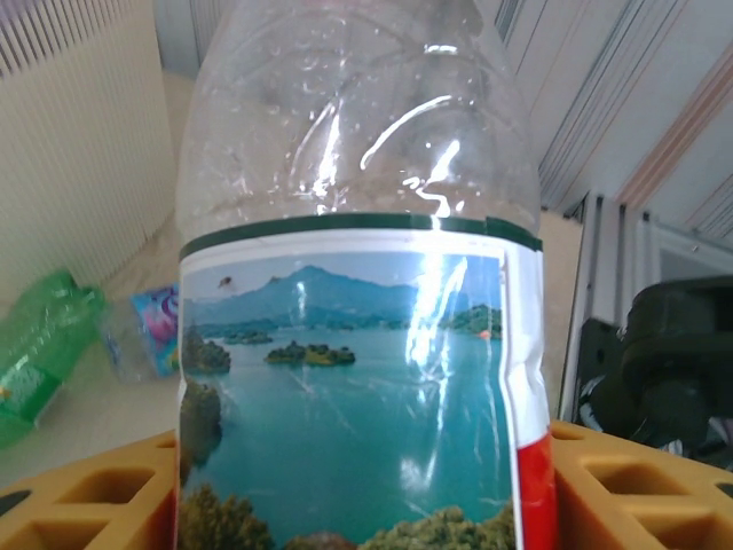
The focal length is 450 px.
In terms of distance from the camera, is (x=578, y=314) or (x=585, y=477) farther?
(x=578, y=314)

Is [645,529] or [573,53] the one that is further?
[573,53]

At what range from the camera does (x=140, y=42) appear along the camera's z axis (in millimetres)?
328

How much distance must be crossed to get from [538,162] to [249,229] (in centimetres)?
59.2

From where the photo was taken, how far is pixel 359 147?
2.51 inches

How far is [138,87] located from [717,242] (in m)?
0.657

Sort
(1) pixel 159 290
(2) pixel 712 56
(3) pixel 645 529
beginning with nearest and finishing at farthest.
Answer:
1. (3) pixel 645 529
2. (1) pixel 159 290
3. (2) pixel 712 56

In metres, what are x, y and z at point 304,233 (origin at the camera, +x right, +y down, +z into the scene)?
(-0.007, -0.005, 0.056)

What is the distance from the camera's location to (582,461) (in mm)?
69

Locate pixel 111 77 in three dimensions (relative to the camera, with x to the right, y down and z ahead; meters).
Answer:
(-0.176, -0.137, 0.311)

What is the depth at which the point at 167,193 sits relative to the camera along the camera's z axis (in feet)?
1.438

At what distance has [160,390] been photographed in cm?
34.6

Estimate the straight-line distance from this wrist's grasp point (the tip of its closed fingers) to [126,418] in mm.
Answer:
303

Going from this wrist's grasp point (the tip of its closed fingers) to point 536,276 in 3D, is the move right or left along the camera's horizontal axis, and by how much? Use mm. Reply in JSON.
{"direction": "right", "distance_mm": 25}

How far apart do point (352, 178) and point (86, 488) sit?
2.46 inches

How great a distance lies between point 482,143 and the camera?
68 millimetres

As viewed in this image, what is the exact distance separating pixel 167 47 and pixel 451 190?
30.68 inches

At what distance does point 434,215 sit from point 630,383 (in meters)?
0.304

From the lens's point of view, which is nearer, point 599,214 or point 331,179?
point 331,179

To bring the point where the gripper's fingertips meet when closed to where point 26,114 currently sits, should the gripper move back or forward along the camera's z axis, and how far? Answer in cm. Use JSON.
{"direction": "forward", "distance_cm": 17.0}

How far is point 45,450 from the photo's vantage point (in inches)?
12.17

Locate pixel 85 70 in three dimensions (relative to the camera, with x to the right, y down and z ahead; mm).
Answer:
(-179, -131, 286)

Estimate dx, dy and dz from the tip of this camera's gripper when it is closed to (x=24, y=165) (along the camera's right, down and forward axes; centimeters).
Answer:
(-21.5, -10.2, 18.7)

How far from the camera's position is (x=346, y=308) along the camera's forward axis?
54mm

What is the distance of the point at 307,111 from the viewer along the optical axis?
0.069 metres

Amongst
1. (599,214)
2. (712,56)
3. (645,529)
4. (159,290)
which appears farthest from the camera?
(599,214)

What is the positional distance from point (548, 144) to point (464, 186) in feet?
1.852
